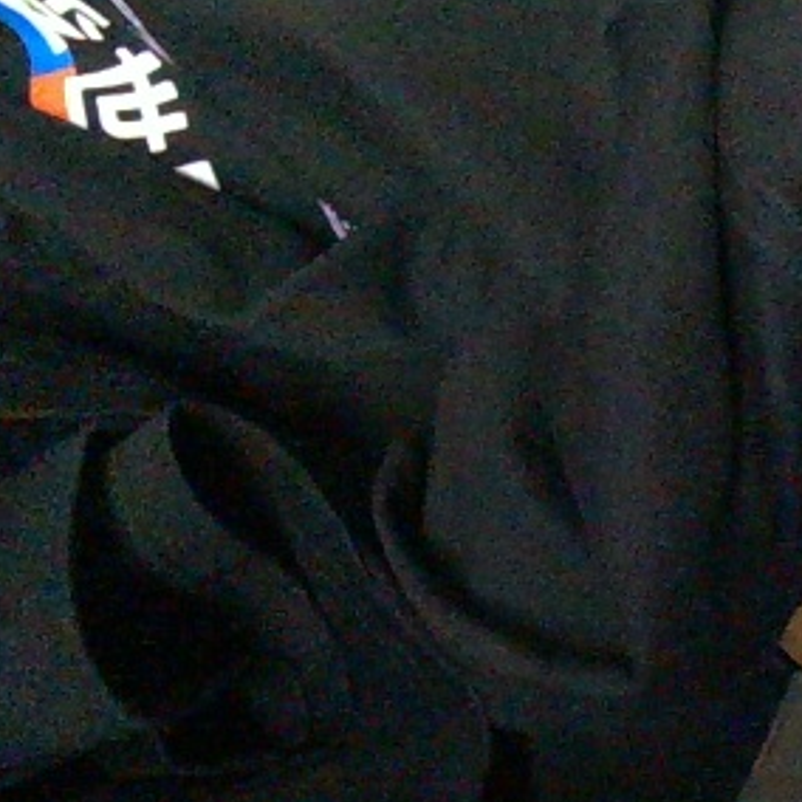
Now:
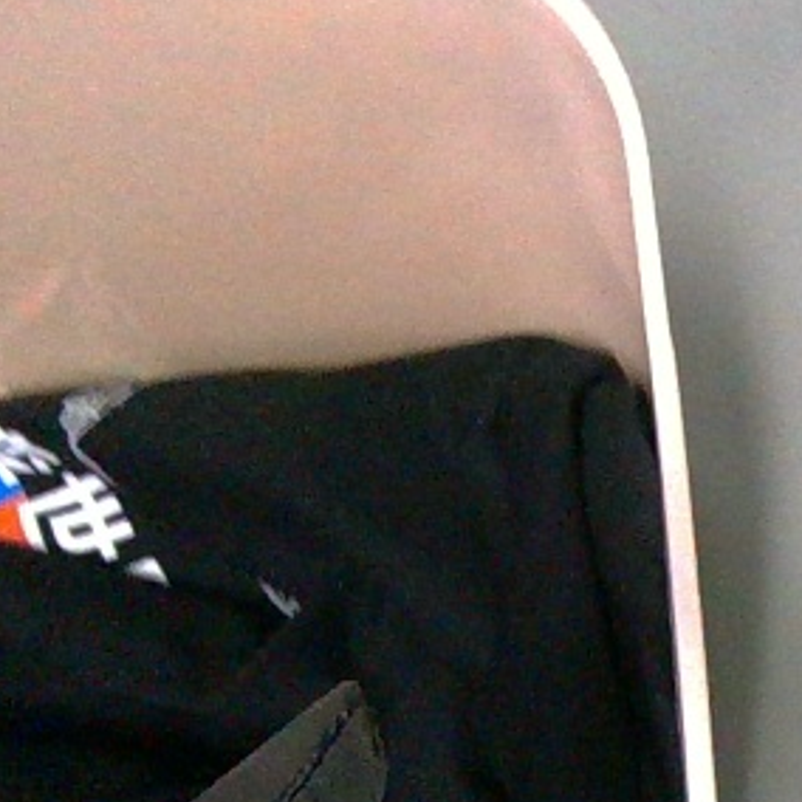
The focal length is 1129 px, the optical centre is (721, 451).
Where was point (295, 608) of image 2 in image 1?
[350, 228]
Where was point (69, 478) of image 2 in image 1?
[122, 53]
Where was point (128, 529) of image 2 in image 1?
[182, 120]
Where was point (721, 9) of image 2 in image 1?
out of view
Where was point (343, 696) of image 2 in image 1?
on the gripper
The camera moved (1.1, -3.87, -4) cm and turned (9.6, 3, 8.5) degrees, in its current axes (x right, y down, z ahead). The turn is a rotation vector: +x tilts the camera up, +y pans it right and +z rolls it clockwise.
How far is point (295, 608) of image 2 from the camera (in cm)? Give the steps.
Same point in image 1: (350, 228)
Lens distortion: small
With the camera's turn undone = (350, 228) rotated by (-9.6, -3, -8.5) degrees = (274, 478)
Shift in y = 478 - 608 = -130 px
Pixels from centre = 478 - 451 = 27 px
Depth = (focal length * move down - pixels from centre * move ahead) / shift = (1129 * (-3.87) - 27 * (-4)) / (-130) = (-4369.23 - (-108)) / (-130) = -4261.23 / (-130) = 32.8 cm
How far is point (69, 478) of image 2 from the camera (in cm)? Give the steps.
Same point in image 1: (122, 53)
Lens distortion: small
With the camera's turn undone = (122, 53) rotated by (-9.6, -3, -8.5) degrees = (30, 341)
Shift in y = 341 - 478 = -137 px
Pixels from centre = 341 - 451 = -110 px
Depth = (focal length * move down - pixels from centre * move ahead) / shift = (1129 * (-3.87) - (-110) * (-4)) / (-137) = (-4369.23 - 440) / (-137) = -4809.23 / (-137) = 35.1 cm
